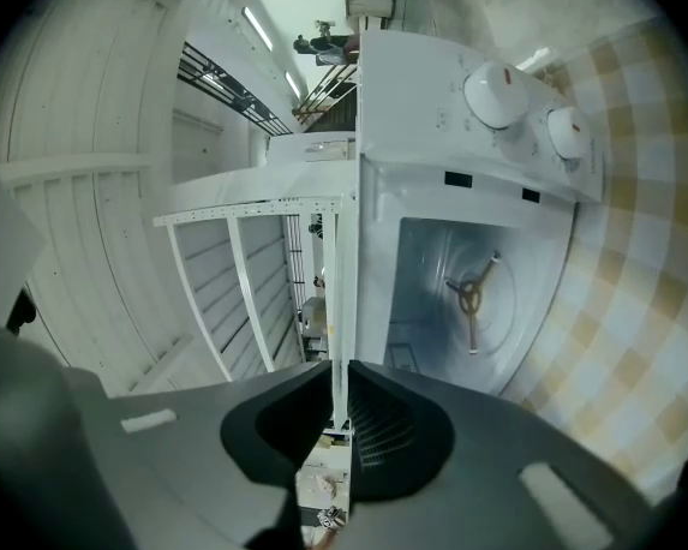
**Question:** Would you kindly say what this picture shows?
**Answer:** A wide-angle view, turned on its side, shows a gripper in front of a white microwave with its inside exposed, next to a checkered surface.

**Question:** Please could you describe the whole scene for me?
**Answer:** The view is turned on its side and strongly curved by a wide-angle lens, with a dark gripper along the bottom edge. A white microwave stands open on the right beside a yellow and white checkered surface. White panelled walls, a white frame and a bright room with other items fill the left side and background.

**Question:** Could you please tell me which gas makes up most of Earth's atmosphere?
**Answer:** Nitrogen makes up most of Earth's atmosphere.

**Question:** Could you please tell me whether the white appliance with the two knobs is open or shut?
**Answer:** It is open.

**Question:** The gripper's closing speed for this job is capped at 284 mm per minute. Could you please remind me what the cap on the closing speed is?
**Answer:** The closing speed is capped at 284 mm per minute.

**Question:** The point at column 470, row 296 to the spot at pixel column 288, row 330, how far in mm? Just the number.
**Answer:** 1337

